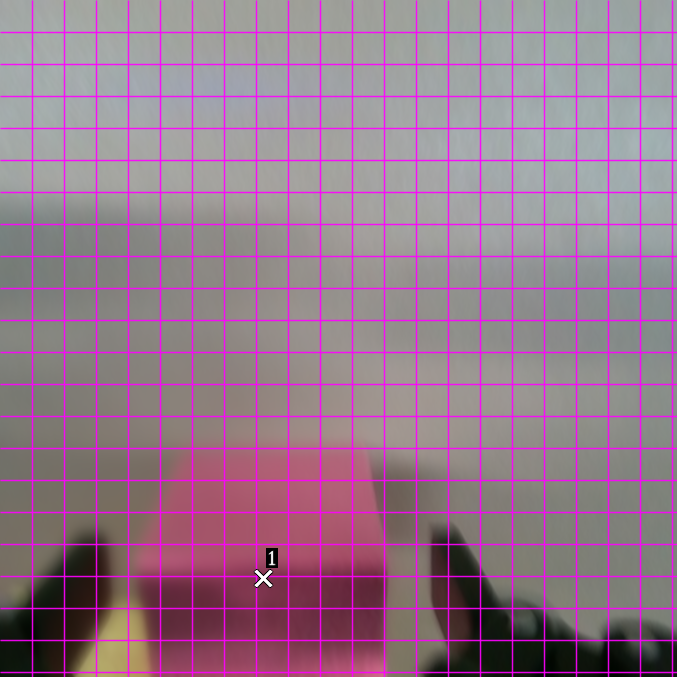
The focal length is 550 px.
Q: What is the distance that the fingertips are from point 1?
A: ~45 mm
